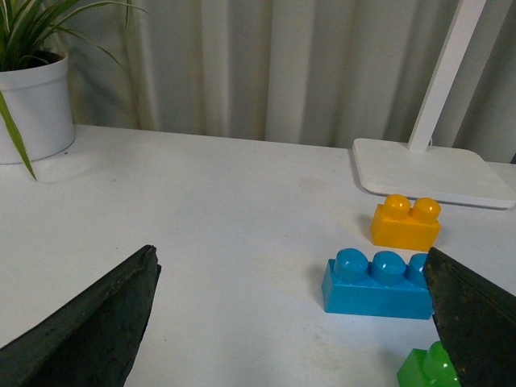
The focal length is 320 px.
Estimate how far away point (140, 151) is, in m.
0.543
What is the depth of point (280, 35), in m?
0.549
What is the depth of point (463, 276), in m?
0.083
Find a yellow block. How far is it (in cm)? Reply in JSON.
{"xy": [400, 226], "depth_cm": 35.5}
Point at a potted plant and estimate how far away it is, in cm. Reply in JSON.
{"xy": [33, 72], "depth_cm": 42.2}
